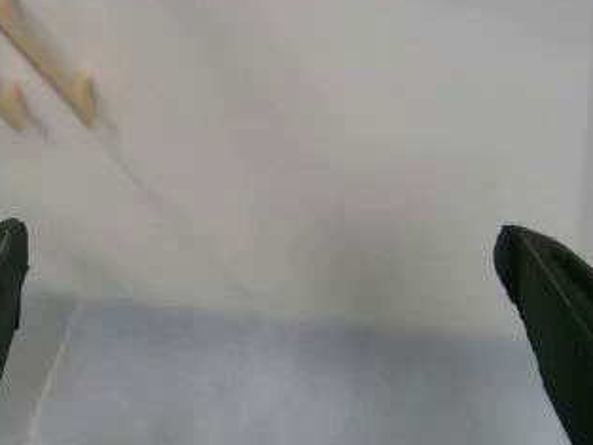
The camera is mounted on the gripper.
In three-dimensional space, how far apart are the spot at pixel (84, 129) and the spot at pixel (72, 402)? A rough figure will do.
approximately 72 cm

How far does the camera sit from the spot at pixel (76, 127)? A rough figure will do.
approximately 54 cm

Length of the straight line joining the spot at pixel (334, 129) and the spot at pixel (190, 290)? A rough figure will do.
approximately 39 cm

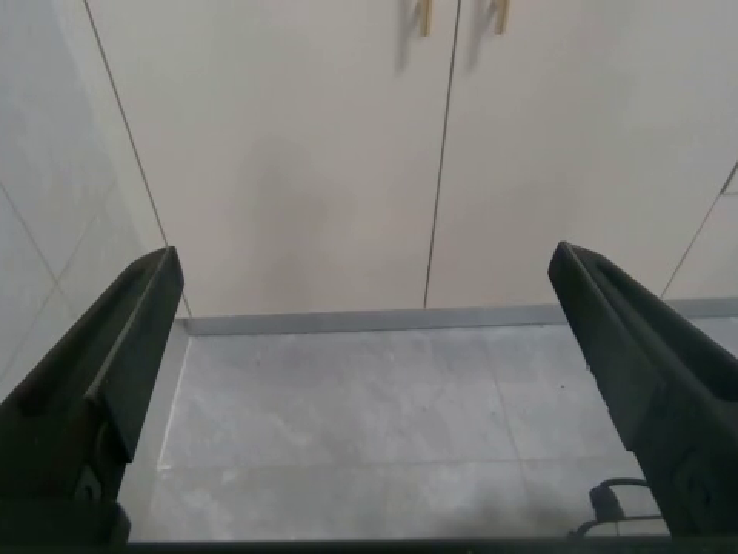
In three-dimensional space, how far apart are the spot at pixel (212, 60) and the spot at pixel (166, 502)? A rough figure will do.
approximately 60 cm

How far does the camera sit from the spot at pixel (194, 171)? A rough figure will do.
approximately 64 cm

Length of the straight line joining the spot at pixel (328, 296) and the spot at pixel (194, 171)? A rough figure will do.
approximately 29 cm

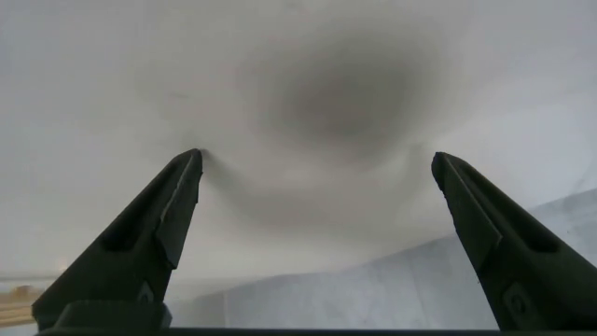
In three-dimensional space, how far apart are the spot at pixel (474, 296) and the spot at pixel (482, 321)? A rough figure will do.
approximately 5 cm

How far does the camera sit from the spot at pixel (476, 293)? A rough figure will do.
approximately 55 cm

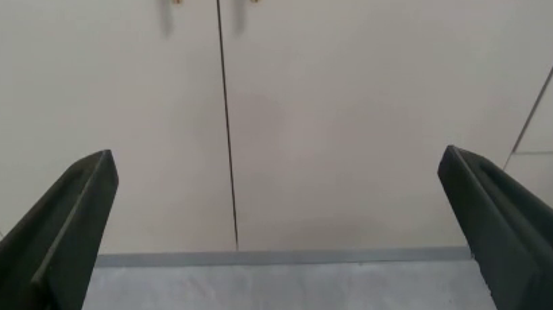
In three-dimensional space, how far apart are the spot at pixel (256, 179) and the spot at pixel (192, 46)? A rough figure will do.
approximately 22 cm

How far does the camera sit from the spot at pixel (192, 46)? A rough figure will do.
approximately 50 cm

